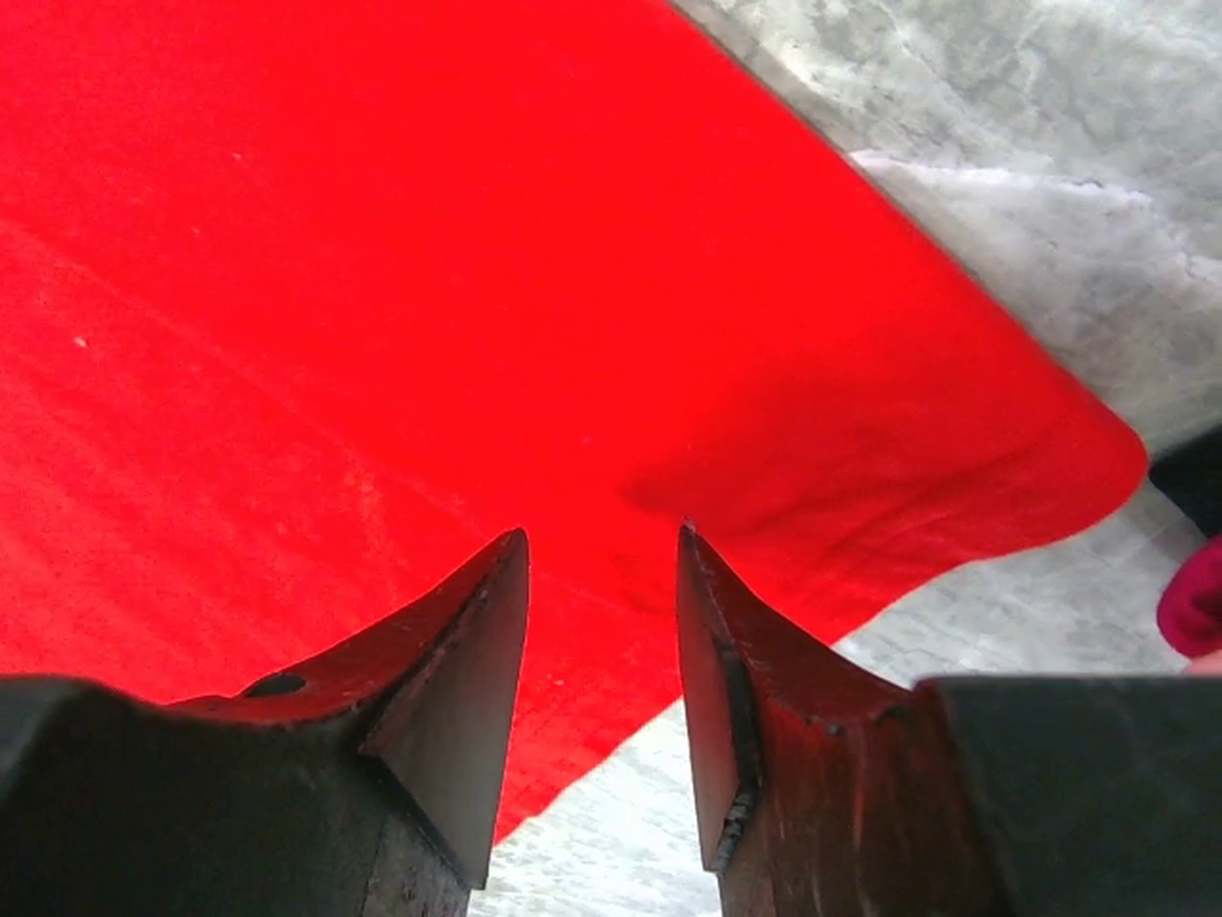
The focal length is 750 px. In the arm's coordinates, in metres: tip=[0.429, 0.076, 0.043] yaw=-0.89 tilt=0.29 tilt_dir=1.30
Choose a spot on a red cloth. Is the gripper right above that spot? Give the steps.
Red cloth: at (379, 285)
Where the gripper would land: (622, 470)
Error right in the image ≈ -0.051 m
Error up in the image ≈ 0.041 m
Image right, in the arm's axes = (cos(yaw), sin(yaw)) = (cos(-0.89), sin(-0.89)) = (0.629, -0.777)
Image up, in the arm's axes = (-sin(yaw), cos(yaw)) = (0.777, 0.629)
Move = error right × image right + error up × image up = -0.051 × (0.629, -0.777) + 0.041 × (0.777, 0.629) = (0.000, 0.065) m
New position = tip + move = (0.429, 0.076) + (0.000, 0.065) = (0.429, 0.141) m
Length of the move = √(0.000² + 0.065²) = 0.065 m
Lined up (within 0.02 m)? 0.065 ≥ 0.02, so no
